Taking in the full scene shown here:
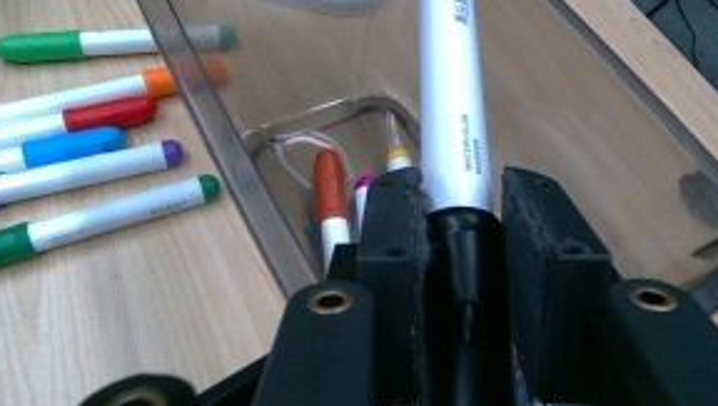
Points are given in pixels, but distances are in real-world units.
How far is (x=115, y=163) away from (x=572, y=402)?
27.7 cm

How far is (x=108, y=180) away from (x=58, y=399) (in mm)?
110

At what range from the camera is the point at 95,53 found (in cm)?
34.5

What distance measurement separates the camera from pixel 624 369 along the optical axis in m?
0.062

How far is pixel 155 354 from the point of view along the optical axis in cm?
26.8

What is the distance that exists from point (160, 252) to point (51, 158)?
0.076 metres

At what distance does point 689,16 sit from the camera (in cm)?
153.6

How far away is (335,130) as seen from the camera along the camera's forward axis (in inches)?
13.47

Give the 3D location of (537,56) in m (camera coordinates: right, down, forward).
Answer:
(0.086, -0.071, 0.252)

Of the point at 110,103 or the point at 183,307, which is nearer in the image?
the point at 183,307

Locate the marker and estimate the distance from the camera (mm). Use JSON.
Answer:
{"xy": [454, 88], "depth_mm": 146}

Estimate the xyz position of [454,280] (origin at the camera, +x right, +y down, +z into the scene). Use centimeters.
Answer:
(1.7, 1.3, 9.4)

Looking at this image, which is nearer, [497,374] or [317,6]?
[497,374]

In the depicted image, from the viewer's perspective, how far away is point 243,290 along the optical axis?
28.7 centimetres

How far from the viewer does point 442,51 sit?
0.159 metres

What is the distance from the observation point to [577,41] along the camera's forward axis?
8.96 inches

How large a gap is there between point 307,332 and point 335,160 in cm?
24.8

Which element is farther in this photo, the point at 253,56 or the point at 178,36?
the point at 253,56

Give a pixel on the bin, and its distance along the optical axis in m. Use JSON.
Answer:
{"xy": [636, 125], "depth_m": 0.217}
